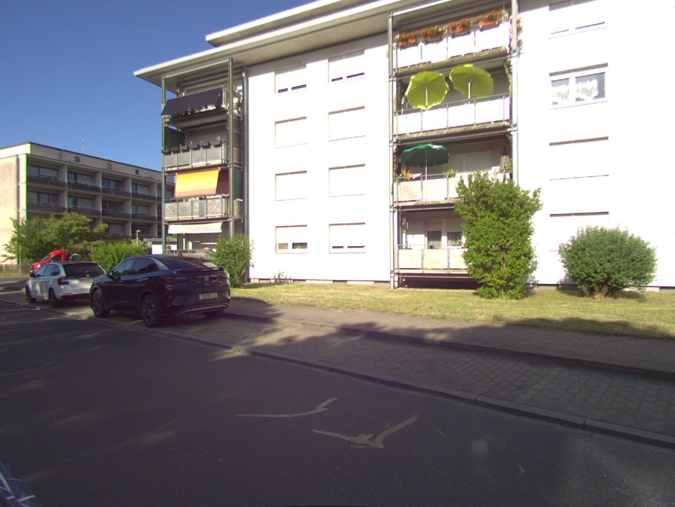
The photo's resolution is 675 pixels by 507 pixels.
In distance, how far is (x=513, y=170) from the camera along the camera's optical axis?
53.1ft

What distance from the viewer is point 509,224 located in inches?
493

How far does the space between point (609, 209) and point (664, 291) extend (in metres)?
3.38

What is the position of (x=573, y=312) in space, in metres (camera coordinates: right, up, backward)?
(4.99, -1.21, -9.04)

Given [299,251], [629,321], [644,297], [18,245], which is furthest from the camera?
[18,245]

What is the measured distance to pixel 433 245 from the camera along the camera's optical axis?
56.2ft

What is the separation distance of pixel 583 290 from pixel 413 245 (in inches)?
288

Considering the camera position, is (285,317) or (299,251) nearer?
(285,317)

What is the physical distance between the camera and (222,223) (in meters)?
23.4

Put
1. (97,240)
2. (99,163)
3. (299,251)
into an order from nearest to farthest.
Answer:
(299,251) → (97,240) → (99,163)

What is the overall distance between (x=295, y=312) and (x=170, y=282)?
298 cm

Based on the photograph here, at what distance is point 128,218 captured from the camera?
54019 millimetres

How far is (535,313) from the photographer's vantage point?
29.3 ft

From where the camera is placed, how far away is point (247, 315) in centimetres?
1001

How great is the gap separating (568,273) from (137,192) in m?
56.2

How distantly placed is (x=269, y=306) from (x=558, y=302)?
8.08 meters

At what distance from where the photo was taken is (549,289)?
16.9 m

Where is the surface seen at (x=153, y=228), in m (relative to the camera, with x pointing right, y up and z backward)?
(-25.84, 3.34, -58.35)

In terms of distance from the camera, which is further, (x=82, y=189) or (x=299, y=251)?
(x=82, y=189)

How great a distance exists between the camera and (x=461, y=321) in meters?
8.46

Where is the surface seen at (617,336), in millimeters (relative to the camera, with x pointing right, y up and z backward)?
(4452, -1274, -6818)

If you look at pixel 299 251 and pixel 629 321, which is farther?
pixel 299 251

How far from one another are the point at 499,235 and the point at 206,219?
15276 mm
